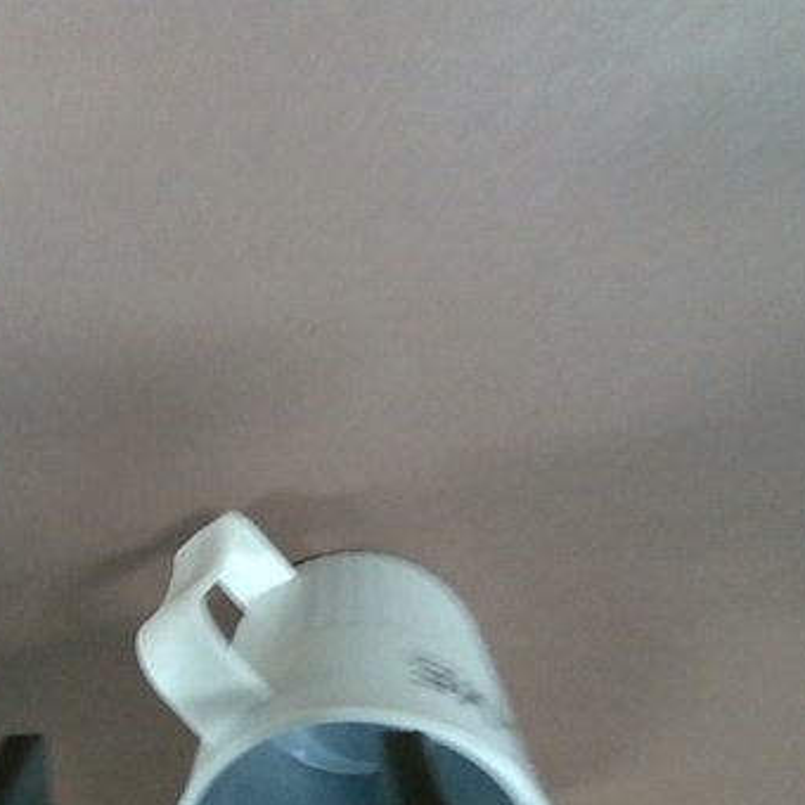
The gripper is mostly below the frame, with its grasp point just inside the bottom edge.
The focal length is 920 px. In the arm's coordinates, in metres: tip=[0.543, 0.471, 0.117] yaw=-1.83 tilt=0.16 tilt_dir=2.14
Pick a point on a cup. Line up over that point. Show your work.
Cup: pixel (356, 647)
Going straight down, the gripper lands at: (235, 698)
Offset right in the picture ≈ 0.024 m
Offset up in the picture ≈ 0.005 m
Picture right, in the arm's axes = (cos(yaw), sin(yaw)) = (cos(-1.83), sin(-1.83)) = (-0.256, -0.967)
Picture up, in the arm's axes = (-sin(yaw), cos(yaw)) = (0.967, -0.256)
Move = offset right · picture right + offset up · picture up = 0.024 · (-0.256, -0.967) + 0.005 · (0.967, -0.256) = (-0.001, -0.024) m
Goal = tip + move = (0.543, 0.471) + (-0.001, -0.024) = (0.542, 0.447) m
Distance to move = √((-0.001)² + (-0.024)²) = 0.024 m
Lined up already (within 0.02 m)? 0.024 ≥ 0.02, so no
